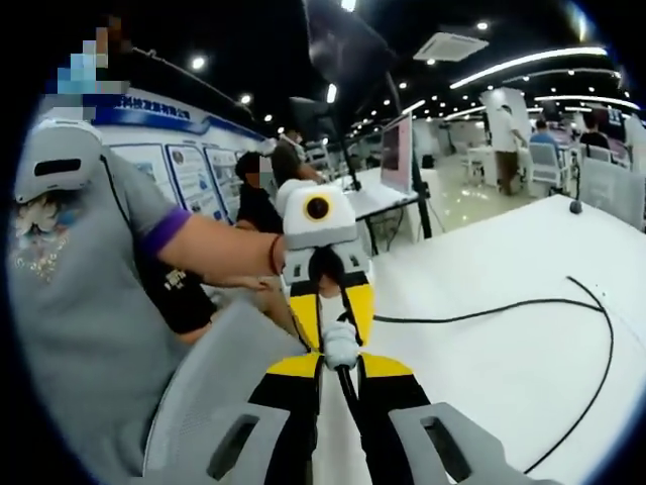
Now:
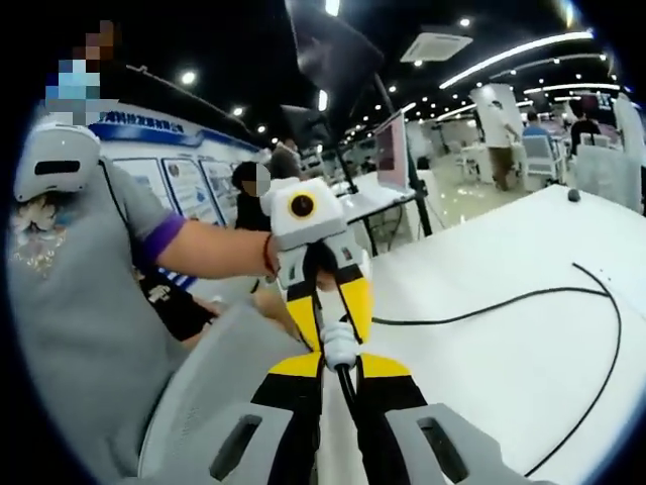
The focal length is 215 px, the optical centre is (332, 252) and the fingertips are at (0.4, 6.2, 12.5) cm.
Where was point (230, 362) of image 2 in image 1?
[230, 360]
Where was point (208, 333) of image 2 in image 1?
[208, 332]
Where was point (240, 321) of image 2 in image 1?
[241, 319]
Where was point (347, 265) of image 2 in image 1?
[354, 271]
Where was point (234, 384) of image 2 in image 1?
[233, 382]
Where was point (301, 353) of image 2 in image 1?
[300, 352]
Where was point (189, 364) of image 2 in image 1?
[190, 361]
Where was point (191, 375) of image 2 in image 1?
[192, 373]
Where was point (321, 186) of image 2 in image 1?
[337, 191]
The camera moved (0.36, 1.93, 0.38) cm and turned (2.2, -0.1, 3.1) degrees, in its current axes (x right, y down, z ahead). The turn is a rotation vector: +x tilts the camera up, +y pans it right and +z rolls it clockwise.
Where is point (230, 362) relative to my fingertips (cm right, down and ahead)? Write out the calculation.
Match in image 1: (230, 360)
Lens distortion: too large to triangulate
Estimated depth ≈ 23.8 cm
Right of the camera ≈ -13.7 cm
Down from the camera ≈ 14.8 cm
From the fingertips = (right, down, depth) - fingertips = (-13.7, 14.8, 23.8) - (0.4, 6.2, 12.5) = (-14.1, 8.6, 11.3) cm
If I closed now, would that point be between the fingertips? no
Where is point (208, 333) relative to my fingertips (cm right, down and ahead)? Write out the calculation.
Match in image 1: (208, 332)
Lens distortion: too large to triangulate
Estimated depth ≈ 24.9 cm
Right of the camera ≈ -17.4 cm
Down from the camera ≈ 11.5 cm
From the fingertips = (right, down, depth) - fingertips = (-17.4, 11.5, 24.9) - (0.4, 6.2, 12.5) = (-17.8, 5.3, 12.4) cm
If I closed now, would that point be between the fingertips? no
